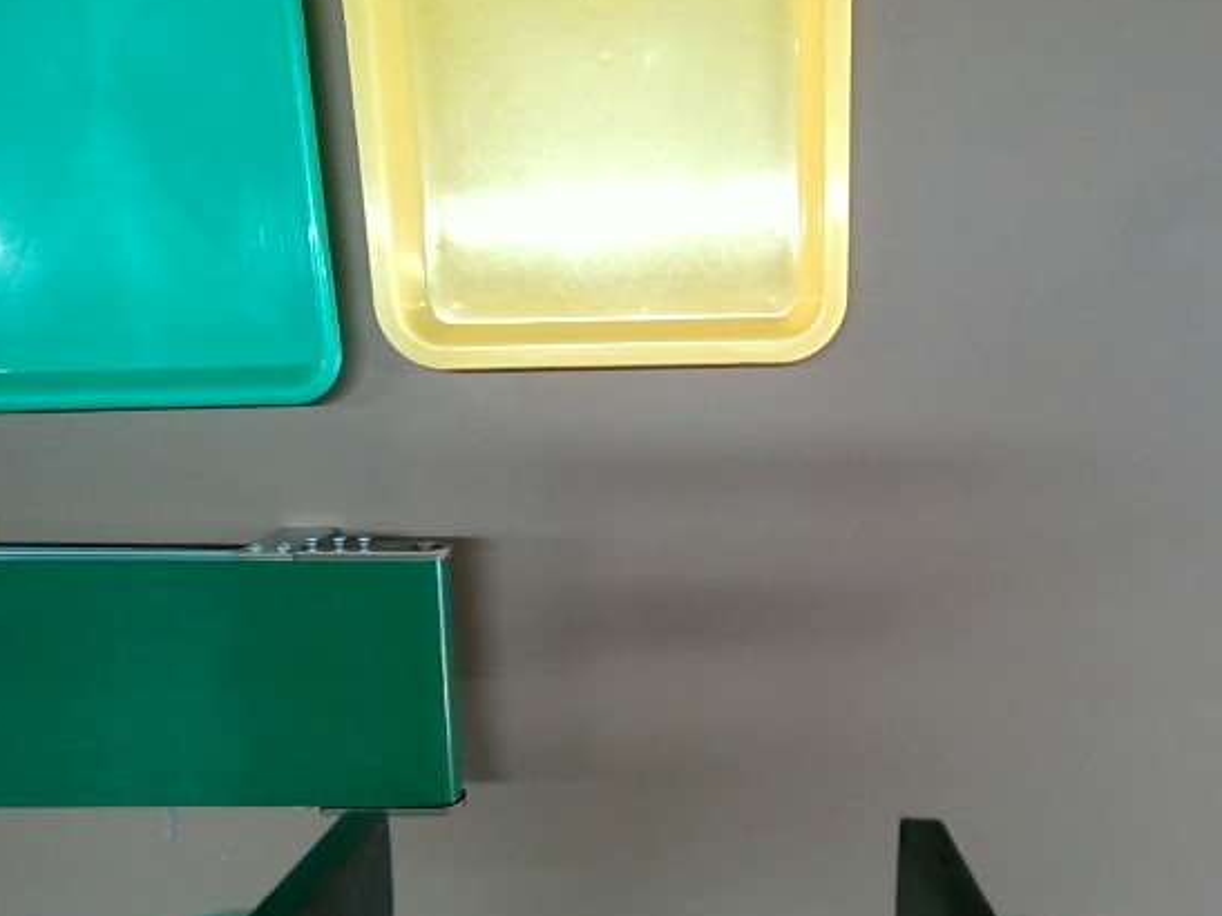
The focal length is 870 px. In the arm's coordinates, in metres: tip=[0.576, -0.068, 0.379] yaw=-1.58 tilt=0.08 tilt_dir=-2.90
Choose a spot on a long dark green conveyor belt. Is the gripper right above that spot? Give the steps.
Long dark green conveyor belt: pixel (213, 680)
Going straight down, the gripper lands at: (672, 501)
Error right in the picture ≈ -0.259 m
Error up in the picture ≈ -0.087 m
Picture right, in the arm's axes = (cos(yaw), sin(yaw)) = (cos(-1.58), sin(-1.58)) = (-0.009, -1.000)
Picture up, in the arm's axes = (-sin(yaw), cos(yaw)) = (1.000, -0.009)
Move = error right × picture right + error up × picture up = -0.259 × (-0.009, -1.000) + (-0.087) × (1.000, -0.009) = (-0.085, 0.260) m
Target = tip + move = (0.576, -0.068) + (-0.085, 0.260) = (0.491, 0.192) m
Length of the move = √((-0.085)² + 0.260²) = 0.274 m
Lined up (within 0.02 m)? 0.274 ≥ 0.02, so no
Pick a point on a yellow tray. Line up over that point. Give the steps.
Yellow tray: pixel (606, 175)
Going straight down, the gripper lands at: (672, 501)
Error right in the picture ≈ -0.035 m
Error up in the picture ≈ 0.191 m
Picture right, in the arm's axes = (cos(yaw), sin(yaw)) = (cos(-1.58), sin(-1.58)) = (-0.009, -1.000)
Picture up, in the arm's axes = (-sin(yaw), cos(yaw)) = (1.000, -0.009)
Move = error right × picture right + error up × picture up = -0.035 × (-0.009, -1.000) + 0.191 × (1.000, -0.009) = (0.191, 0.033) m
Target = tip + move = (0.576, -0.068) + (0.191, 0.033) = (0.767, -0.035) m
Length of the move = √(0.191² + 0.033²) = 0.194 m
Already lined up (within 0.02 m)? 0.194 ≥ 0.02, so no
